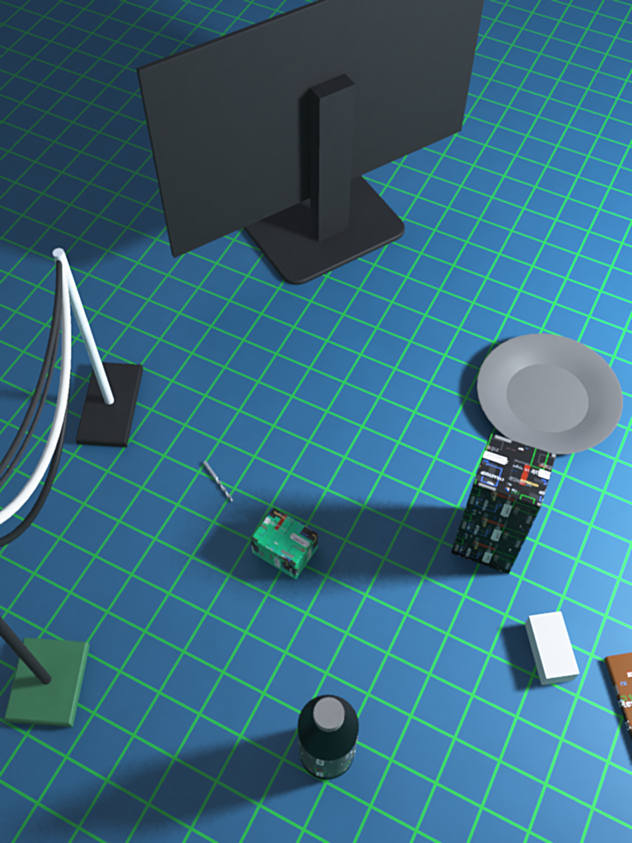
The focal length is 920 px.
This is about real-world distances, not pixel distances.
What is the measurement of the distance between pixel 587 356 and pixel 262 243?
1.699 feet

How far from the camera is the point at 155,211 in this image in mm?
1474

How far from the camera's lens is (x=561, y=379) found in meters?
1.301

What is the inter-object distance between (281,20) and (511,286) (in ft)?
1.723

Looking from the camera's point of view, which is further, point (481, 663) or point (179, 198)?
point (179, 198)

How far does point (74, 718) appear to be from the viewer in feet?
3.456

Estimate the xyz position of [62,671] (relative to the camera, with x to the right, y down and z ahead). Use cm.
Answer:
(-29.4, 29.1, 106.9)

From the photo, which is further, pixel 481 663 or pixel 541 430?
pixel 541 430

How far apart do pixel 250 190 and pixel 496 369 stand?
429 millimetres

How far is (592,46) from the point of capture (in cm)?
169.7

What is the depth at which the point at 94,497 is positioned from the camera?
1.205 meters

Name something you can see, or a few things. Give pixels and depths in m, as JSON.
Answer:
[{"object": "box", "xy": [284, 542], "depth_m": 1.123}, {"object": "monitor", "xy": [305, 124], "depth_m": 1.258}]

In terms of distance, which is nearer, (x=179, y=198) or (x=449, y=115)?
(x=179, y=198)

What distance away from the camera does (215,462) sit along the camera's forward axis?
1233mm

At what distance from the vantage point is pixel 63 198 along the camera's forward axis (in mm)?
1488

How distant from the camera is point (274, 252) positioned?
1.416 m

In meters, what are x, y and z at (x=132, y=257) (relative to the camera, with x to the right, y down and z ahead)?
(-0.283, -0.254, 1.423)

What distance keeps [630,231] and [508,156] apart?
0.800 ft
